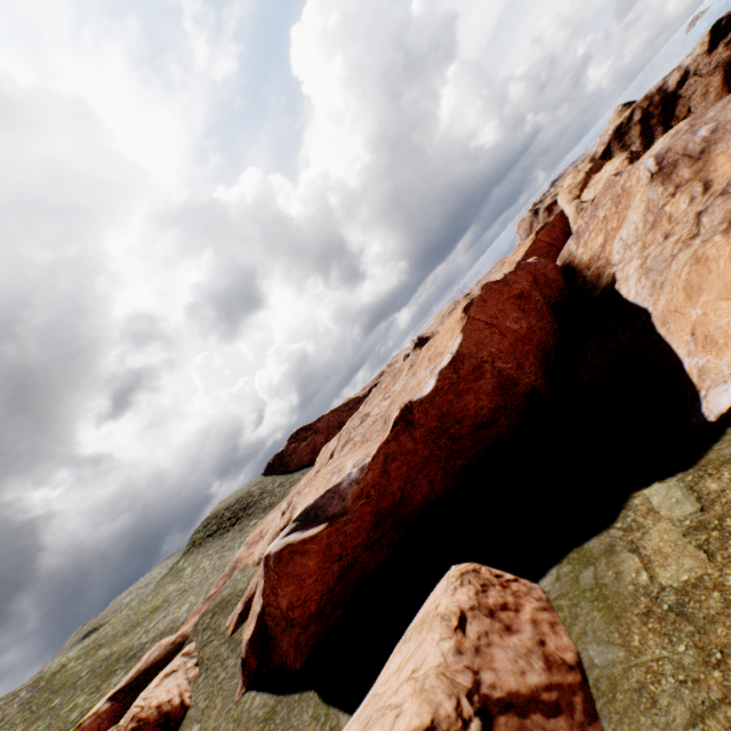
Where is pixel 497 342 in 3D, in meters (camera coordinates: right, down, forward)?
(8.93, -1.58, 24.73)

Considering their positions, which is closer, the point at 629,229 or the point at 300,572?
the point at 300,572

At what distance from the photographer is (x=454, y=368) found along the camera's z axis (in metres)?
22.3

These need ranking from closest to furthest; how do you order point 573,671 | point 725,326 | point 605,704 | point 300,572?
point 605,704, point 573,671, point 725,326, point 300,572

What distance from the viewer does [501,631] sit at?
38.9 feet

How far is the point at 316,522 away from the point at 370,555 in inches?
153

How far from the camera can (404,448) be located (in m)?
22.0

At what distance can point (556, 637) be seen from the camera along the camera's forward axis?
11.6 metres

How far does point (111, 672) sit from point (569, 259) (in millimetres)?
58847

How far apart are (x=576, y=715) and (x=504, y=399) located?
54.8ft

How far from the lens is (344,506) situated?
20594mm

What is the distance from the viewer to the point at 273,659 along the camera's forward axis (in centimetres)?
2027

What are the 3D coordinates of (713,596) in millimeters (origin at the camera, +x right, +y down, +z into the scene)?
(9605, 6387, 10094)

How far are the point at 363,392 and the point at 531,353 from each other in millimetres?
49469

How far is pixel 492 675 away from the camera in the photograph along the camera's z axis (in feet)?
34.0

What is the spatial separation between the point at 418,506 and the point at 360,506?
427 centimetres

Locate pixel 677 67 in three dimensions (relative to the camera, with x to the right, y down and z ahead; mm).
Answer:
(38594, -36760, 45156)

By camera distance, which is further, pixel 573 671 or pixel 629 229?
pixel 629 229

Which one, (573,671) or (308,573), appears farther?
(308,573)

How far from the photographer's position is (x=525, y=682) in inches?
400

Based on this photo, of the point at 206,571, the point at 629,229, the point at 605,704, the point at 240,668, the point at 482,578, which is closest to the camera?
the point at 605,704

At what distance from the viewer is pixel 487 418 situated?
2369 centimetres

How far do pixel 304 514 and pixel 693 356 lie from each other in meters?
21.0
